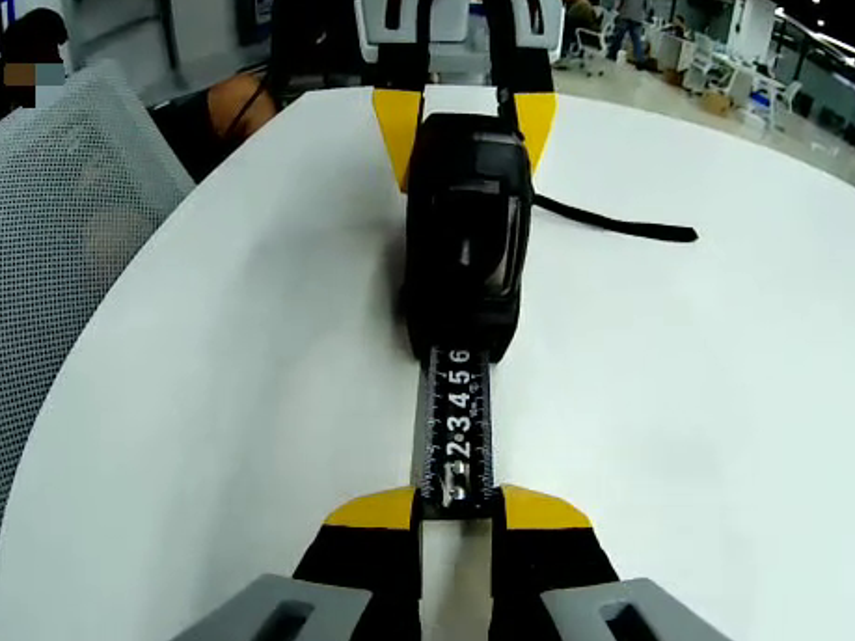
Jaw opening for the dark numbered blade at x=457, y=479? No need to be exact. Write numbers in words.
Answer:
Twenty-two millimetres.
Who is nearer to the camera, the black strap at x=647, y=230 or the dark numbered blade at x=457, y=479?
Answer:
The dark numbered blade.
